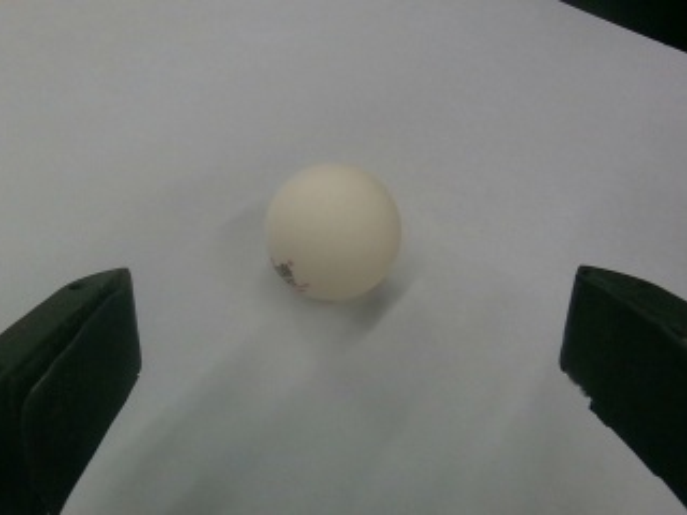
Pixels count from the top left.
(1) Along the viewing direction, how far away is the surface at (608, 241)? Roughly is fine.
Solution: Roughly 19 centimeters
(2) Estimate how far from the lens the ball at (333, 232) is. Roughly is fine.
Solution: Roughly 12 centimeters
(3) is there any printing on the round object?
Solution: Yes, a small dark mark.
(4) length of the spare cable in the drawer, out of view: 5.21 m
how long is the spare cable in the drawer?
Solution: The spare cable is 5.21 m long.
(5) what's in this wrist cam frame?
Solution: A small off-white ball with a dark printed mark sits on a pale surface, with two dark gripper fingers at the left and right edges.
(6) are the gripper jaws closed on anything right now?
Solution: No, they're open.
